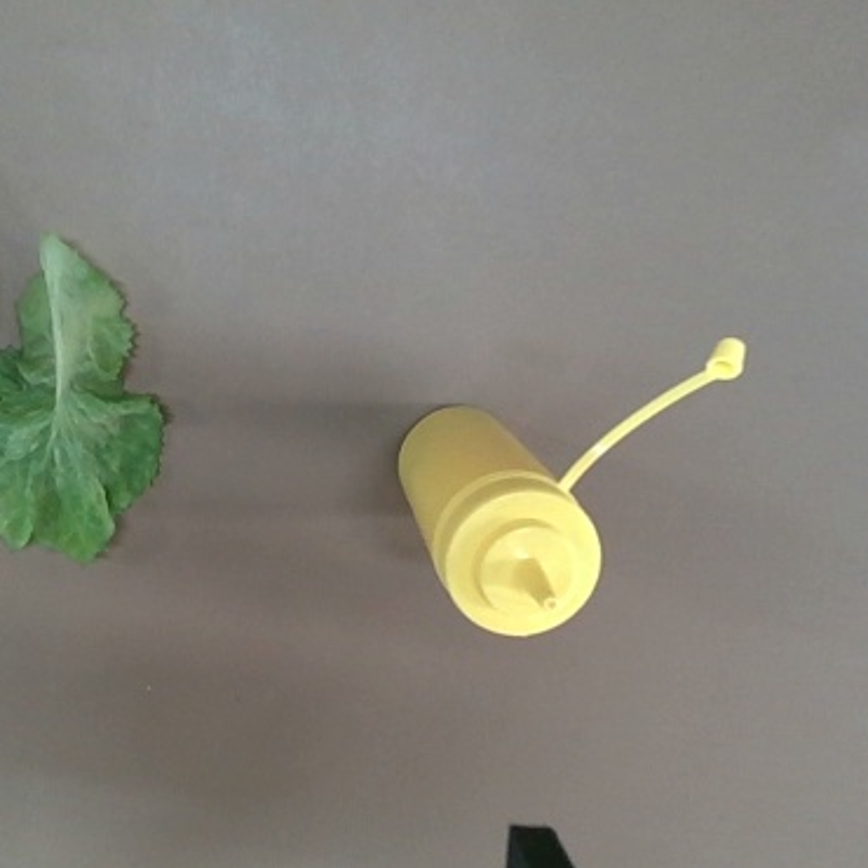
- From the camera's view, which side of the gripper, left or right, is opposite the side the lettuce leaf is on?
- Right
- Of the left or right border of the picture, which does the lettuce leaf sit away from?
- Right
